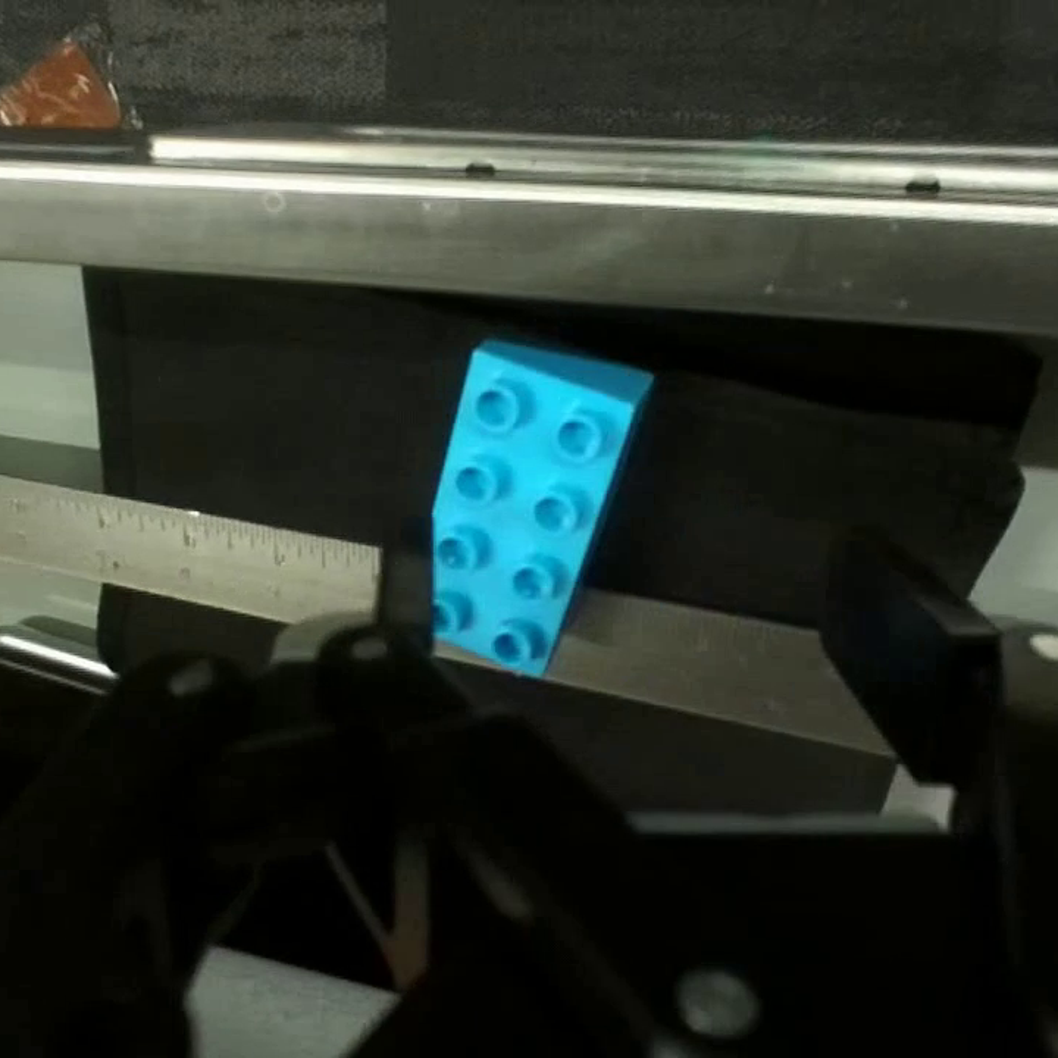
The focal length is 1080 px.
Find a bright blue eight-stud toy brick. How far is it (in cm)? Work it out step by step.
Pixel: (517, 516)
Edge pixels: (459, 647), (567, 354)
Span in pixels = sqrt((567 - 459)^2 + (647 - 354)^2) = 312 px
Actual span ≈ 6.8 cm
Depth = focal length * actual span / span in pixels = 1080 * 6.8 / 312 = 23.5 cm
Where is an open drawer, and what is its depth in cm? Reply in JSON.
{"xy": [532, 241], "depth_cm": 17.9}
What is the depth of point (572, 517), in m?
0.217
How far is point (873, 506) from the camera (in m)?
0.228
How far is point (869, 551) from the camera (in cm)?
15.8
